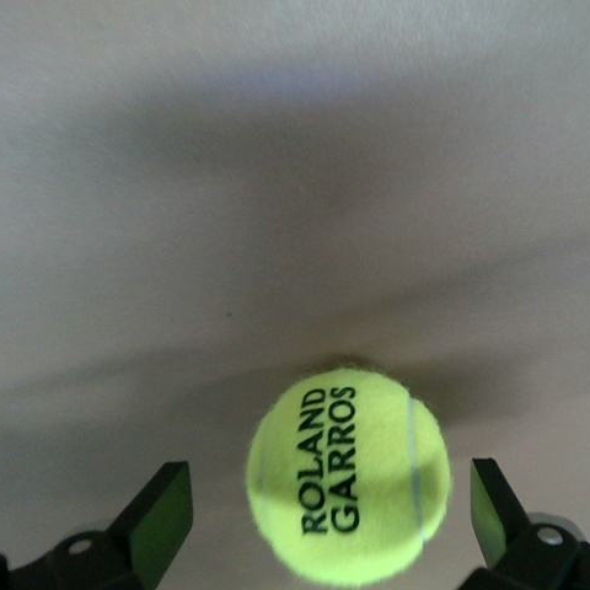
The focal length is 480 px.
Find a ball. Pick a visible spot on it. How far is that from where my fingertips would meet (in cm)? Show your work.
Where the fingertips would meet: at (331, 470), depth ≈ 16.4 cm
Ball: at (348, 472), depth ≈ 13.8 cm
Forward = object depth - fingertip depth = 13.8 - 16.4 = -2.6 cm
Right of the fingertips ≈ 0.7 cm
Down from the fingertips ≈ -0.9 cm
Straight-line distance = sqrt(forward^2 + right^2 + down^2) = sqrt((-2.6)^2 + 0.7^2 + (-0.9)^2) = 2.8 cm
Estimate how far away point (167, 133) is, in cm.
14.4
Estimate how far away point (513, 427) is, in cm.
19.9
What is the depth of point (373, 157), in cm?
14.9
